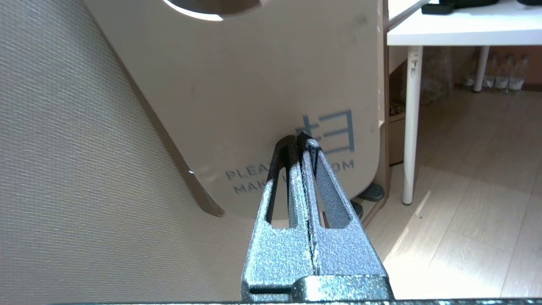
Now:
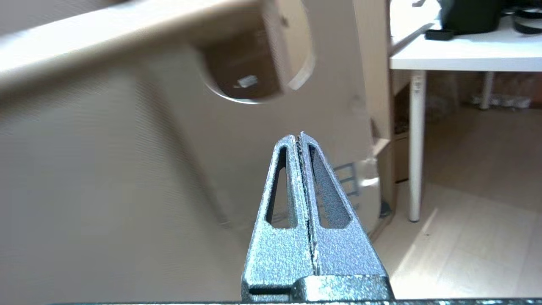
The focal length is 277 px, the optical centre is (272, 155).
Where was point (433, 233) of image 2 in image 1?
[426, 215]
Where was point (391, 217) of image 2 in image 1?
[384, 200]
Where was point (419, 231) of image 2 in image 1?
[413, 214]
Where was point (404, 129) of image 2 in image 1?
[398, 111]
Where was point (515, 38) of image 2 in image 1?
[516, 10]
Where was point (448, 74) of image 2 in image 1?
[443, 55]
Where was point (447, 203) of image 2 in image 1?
[440, 186]
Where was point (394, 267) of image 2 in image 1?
[387, 249]
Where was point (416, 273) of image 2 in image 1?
[409, 255]
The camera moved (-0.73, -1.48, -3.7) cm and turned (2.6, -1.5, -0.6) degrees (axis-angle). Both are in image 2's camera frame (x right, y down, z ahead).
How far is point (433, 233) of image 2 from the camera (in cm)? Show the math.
In image 1: (426, 215)
Lens distortion: small
Corrected for the turn = (426, 215) rotated by (-2.6, 1.5, 0.6) degrees = (437, 231)
Shift in x = 437 − 433 = 4 px, too small to triangulate
Depth by eye ≈ 112.3 cm
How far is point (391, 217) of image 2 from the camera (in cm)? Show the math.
In image 1: (384, 200)
Lens distortion: small
Corrected for the turn = (384, 200) rotated by (-2.6, 1.5, 0.6) degrees = (393, 215)
Shift in x = 393 − 391 = 2 px, too small to triangulate
Depth by eye ≈ 121.5 cm
